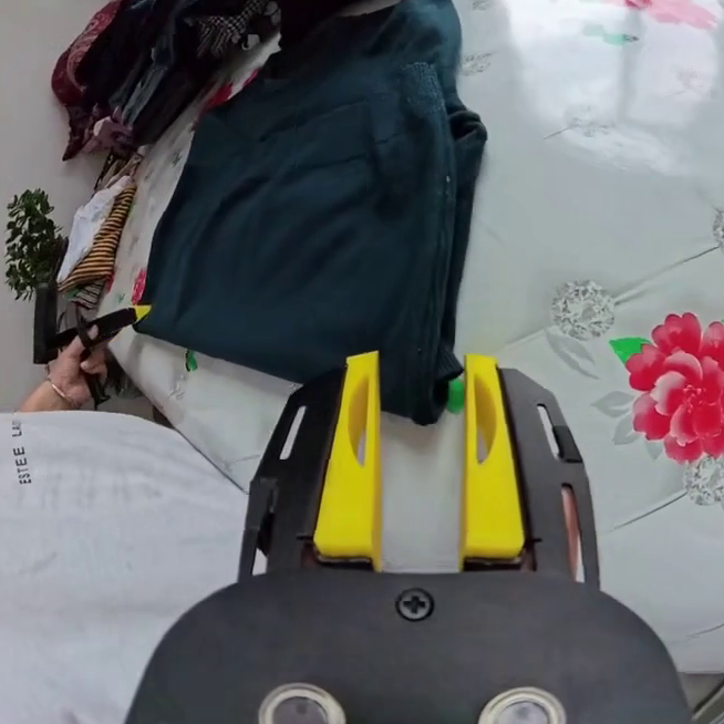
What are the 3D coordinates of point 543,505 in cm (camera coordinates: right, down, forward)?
(4.1, 3.3, 5.9)

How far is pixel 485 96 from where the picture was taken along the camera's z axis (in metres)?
0.18

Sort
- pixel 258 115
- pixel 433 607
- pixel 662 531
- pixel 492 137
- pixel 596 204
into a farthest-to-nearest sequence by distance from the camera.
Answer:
pixel 258 115, pixel 492 137, pixel 596 204, pixel 662 531, pixel 433 607

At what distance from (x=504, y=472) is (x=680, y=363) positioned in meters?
0.14

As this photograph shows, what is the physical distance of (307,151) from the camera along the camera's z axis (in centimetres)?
26.8

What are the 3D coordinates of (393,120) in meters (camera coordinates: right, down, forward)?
(0.020, -0.198, 0.210)

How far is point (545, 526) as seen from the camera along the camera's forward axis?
0.05 metres

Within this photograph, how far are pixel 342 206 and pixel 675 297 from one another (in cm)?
23.9

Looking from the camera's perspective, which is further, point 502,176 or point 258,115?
point 258,115

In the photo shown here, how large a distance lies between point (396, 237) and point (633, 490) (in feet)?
0.71

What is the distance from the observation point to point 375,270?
0.686 feet

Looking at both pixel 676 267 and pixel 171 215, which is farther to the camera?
pixel 171 215

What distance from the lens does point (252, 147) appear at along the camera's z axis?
332 mm

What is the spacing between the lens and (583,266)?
14.4 centimetres

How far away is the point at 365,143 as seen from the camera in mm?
226

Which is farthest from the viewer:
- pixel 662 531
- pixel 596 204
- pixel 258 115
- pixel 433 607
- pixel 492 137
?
pixel 258 115

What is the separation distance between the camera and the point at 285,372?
0.808ft

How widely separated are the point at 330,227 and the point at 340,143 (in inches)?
3.60

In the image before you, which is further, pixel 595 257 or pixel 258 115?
pixel 258 115

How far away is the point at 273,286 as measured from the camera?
26.6 cm

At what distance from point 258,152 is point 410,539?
1.397 ft

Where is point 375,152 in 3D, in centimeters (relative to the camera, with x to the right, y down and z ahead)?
(0.7, -16.8, 21.7)

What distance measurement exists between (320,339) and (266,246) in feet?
0.39
